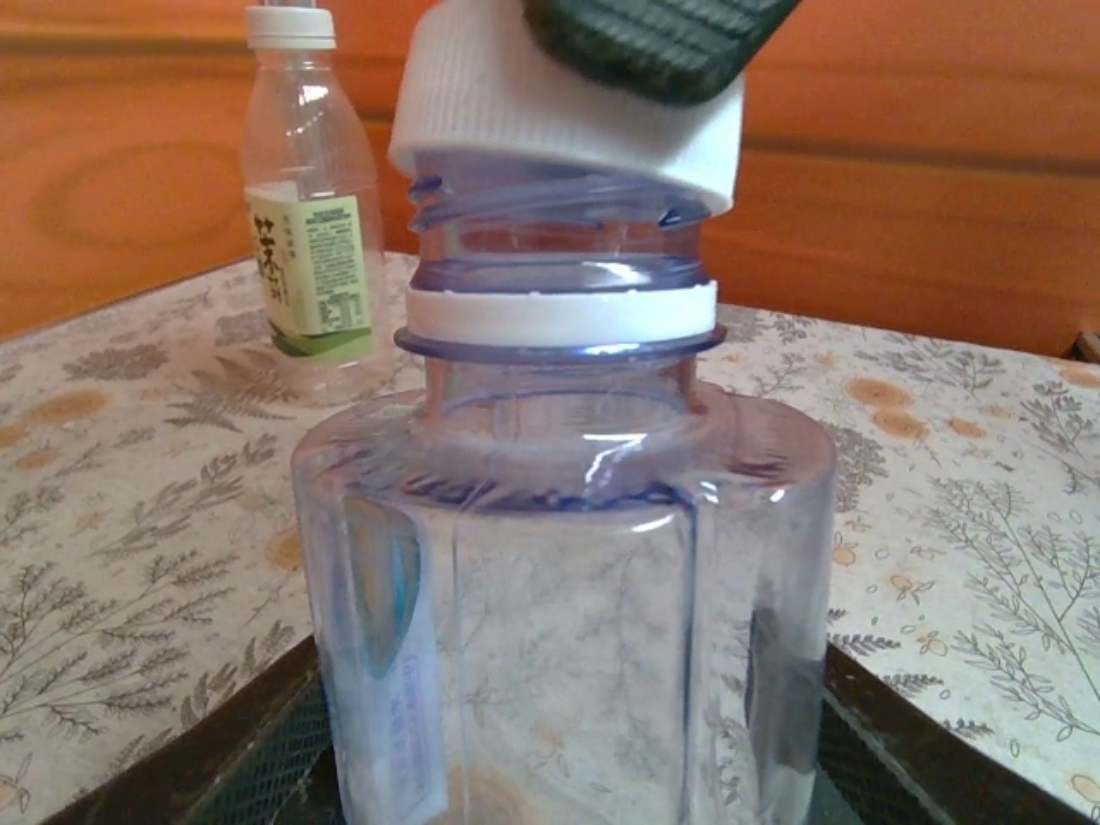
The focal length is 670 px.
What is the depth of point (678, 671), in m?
0.07
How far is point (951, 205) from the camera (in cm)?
51.4
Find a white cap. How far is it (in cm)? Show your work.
Location: (293, 35)
Edge pixels: (248, 27), (334, 27)
Span in pixels = 334 − 248 = 86 px
Actual span ≈ 3.8 cm
Distance = focal length × actual span ÷ span in pixels = 670 × 3.8 ÷ 86 = 29.6 cm
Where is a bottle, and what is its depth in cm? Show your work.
Location: (311, 179)
Edge pixels: (250, 211), (376, 194)
Span in pixels = √((376 − 250)² + (211 − 194)²) = 127 px
Actual span ≈ 6.5 cm
Distance = focal length × actual span ÷ span in pixels = 670 × 6.5 ÷ 127 = 34.3 cm
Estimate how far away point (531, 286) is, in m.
0.07
